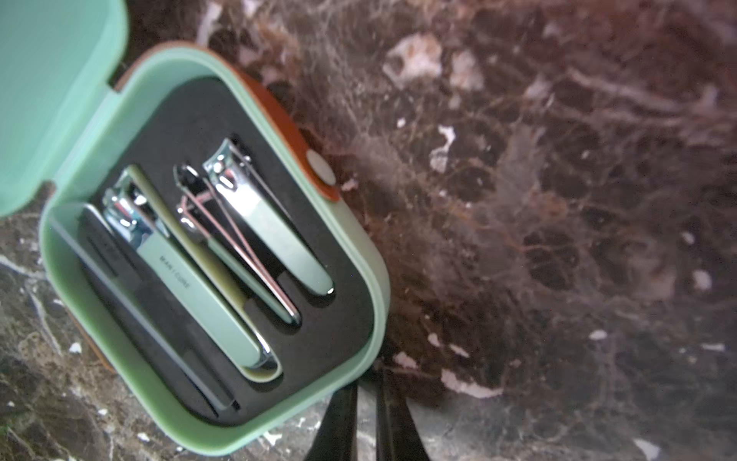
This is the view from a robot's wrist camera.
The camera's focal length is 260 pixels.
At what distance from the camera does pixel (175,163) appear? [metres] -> About 0.083m
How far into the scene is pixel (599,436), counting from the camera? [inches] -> About 3.4in
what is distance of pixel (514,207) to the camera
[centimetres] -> About 7.9cm
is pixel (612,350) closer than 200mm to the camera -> Yes
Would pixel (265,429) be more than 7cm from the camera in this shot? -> Yes
